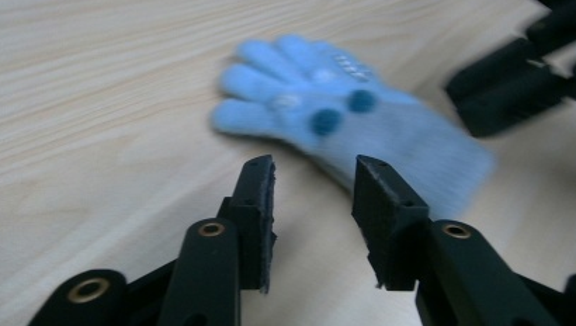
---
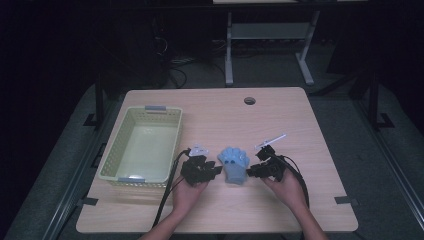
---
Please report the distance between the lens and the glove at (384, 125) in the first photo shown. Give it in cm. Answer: Approx. 14 cm
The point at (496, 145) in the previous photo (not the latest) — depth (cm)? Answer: Approx. 19 cm
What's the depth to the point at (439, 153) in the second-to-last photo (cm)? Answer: Approx. 13 cm
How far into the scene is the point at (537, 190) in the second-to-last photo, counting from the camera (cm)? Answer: Approx. 18 cm
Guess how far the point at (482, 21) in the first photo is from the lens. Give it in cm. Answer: Approx. 28 cm
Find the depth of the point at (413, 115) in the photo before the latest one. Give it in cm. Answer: Approx. 15 cm
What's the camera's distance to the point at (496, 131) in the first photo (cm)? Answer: Approx. 14 cm
